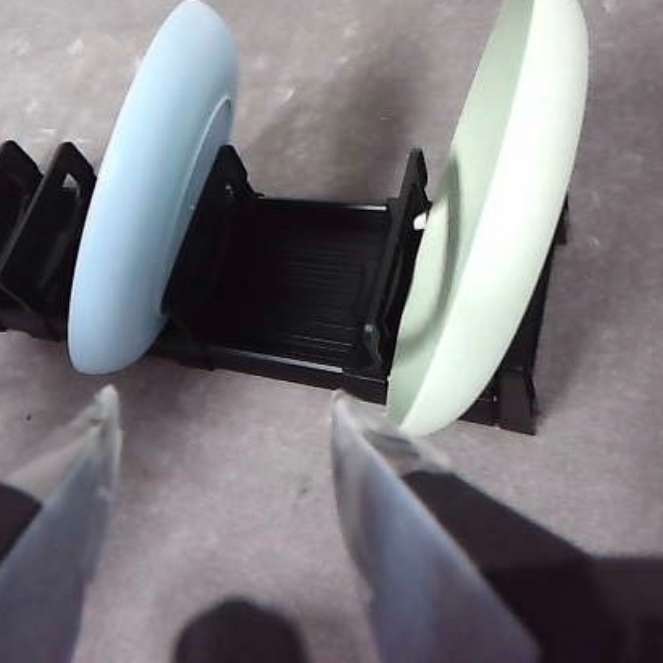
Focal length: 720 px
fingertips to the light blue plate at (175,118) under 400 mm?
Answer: yes
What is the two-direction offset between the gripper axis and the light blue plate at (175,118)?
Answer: left by 20 mm, up by 24 mm
